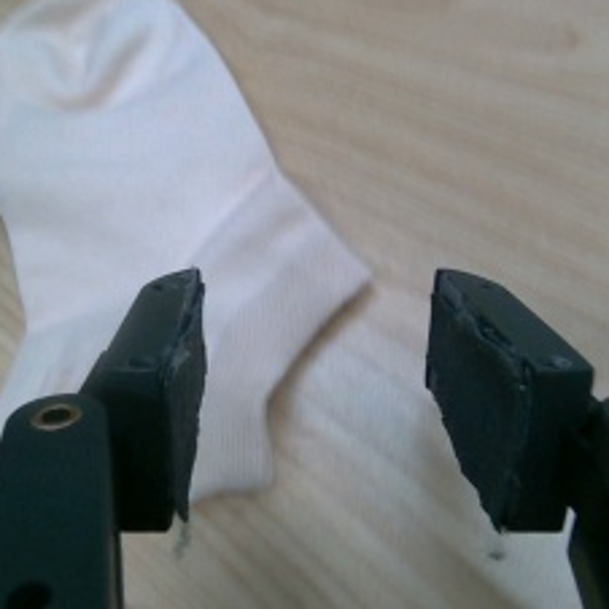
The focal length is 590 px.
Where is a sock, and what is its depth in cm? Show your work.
Pixel: (144, 192)
Endpoints: (11, 246), (329, 229)
Apparent size = sqrt((329 - 11)**2 + (246 - 229)**2) = 318 px
Actual size ~ 9.6 cm
Depth = focal length * actual size / apparent size = 590 * 9.6 / 318 = 17.8 cm
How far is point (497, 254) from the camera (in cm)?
14.5
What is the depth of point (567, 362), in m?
0.07
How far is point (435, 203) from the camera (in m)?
0.15
